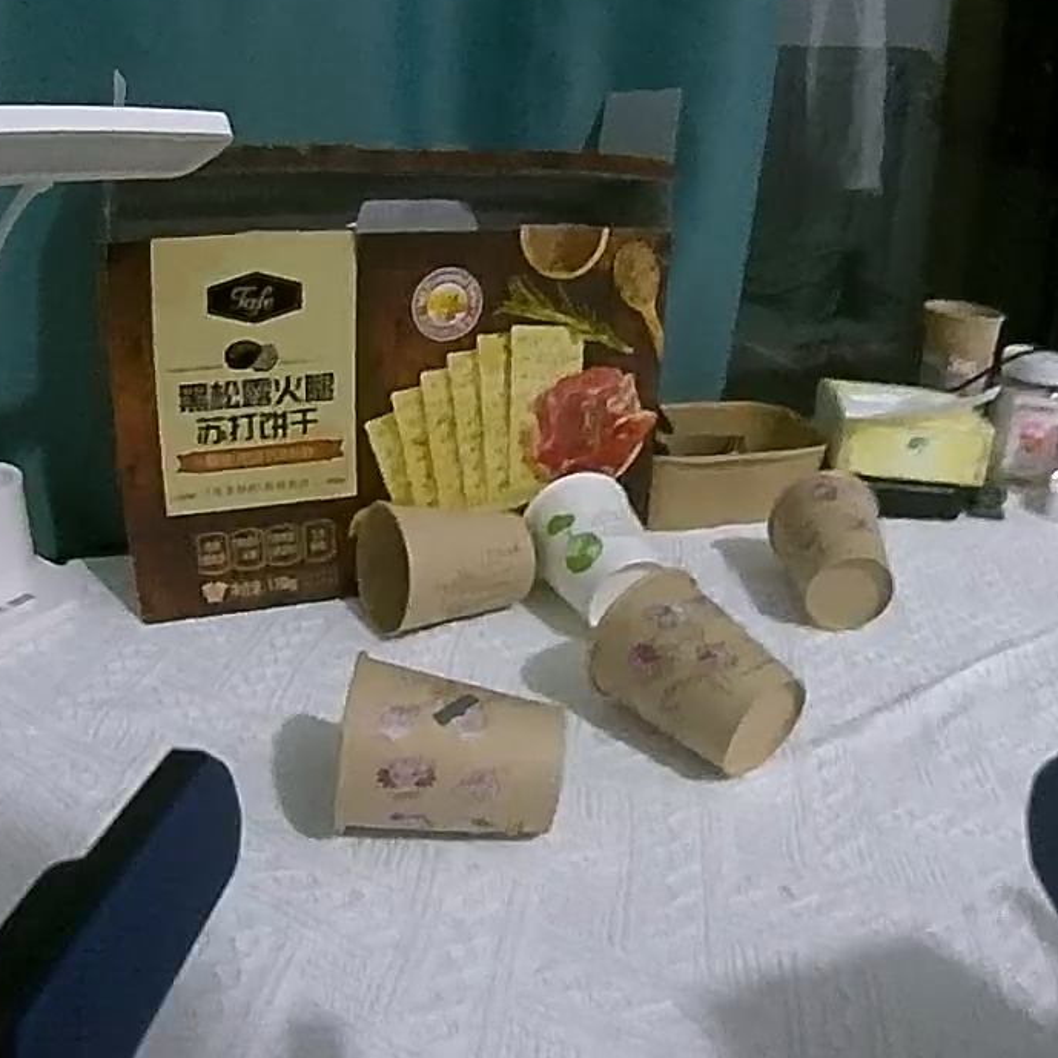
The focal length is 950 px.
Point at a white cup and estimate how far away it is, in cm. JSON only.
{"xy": [584, 527], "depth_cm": 53.1}
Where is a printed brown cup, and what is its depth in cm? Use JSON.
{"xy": [670, 653], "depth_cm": 41.9}
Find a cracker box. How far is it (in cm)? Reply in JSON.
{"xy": [329, 327], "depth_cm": 48.1}
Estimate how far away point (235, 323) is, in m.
0.456
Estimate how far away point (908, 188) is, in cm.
140.9
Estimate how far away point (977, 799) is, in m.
0.407
